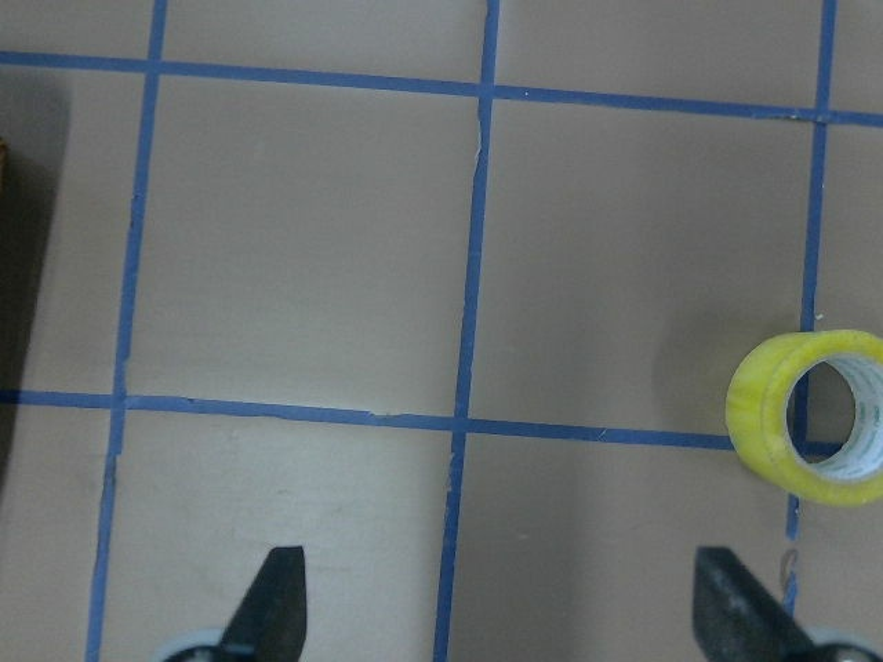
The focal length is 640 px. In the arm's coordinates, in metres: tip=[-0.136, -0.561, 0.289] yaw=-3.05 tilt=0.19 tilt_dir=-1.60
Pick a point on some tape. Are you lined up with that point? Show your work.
Tape: pixel (847, 479)
Spot straight below the gripper: (458, 445)
Gap right in the image ≈ 0.249 m
Gap up in the image ≈ -0.022 m
Image right, in the arm's axes = (cos(yaw), sin(yaw)) = (cos(-3.05), sin(-3.05)) = (-0.996, -0.091)
Image up, in the arm's axes = (-sin(yaw), cos(yaw)) = (0.091, -0.996)
Move = gap right × image right + gap up × image up = 0.249 × (-0.996, -0.091) + (-0.022) × (0.091, -0.996) = (-0.250, -0.001) m
New position = tip + move = (-0.136, -0.561) + (-0.250, -0.001) = (-0.386, -0.562) m
Length of the move = √((-0.250)² + (-0.001)²) = 0.250 m
Lined up (within 0.02 m)? 0.250 ≥ 0.02, so no
